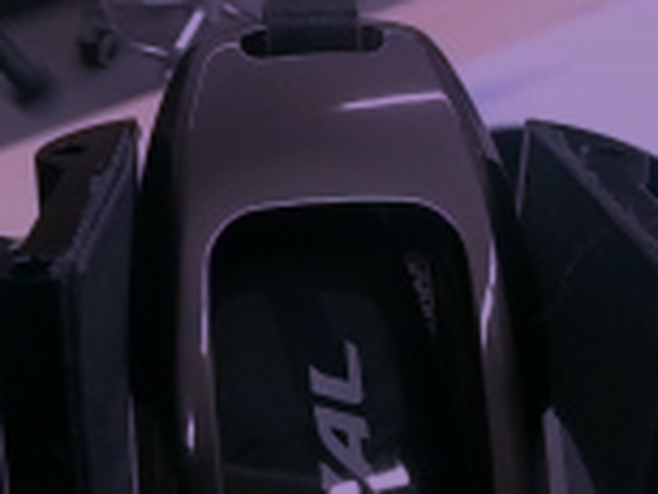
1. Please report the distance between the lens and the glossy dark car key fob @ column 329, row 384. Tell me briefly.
Somewhere near 9.5 centimeters.
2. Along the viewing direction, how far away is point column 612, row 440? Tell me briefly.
Point column 612, row 440 sits about 8.7 centimeters away.
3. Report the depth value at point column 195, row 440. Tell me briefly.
Close to 9.0 centimeters.
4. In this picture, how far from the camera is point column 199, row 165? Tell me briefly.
Close to 9.7 centimeters.
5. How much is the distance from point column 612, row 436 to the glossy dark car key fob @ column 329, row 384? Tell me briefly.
Estimated: 2.7 centimeters.
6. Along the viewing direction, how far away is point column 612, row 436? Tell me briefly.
Close to 8.7 centimeters.
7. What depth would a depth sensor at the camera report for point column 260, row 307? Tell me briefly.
Roughly 9.5 centimeters.
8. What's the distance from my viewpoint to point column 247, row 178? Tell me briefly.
I'd say 9.6 centimeters.
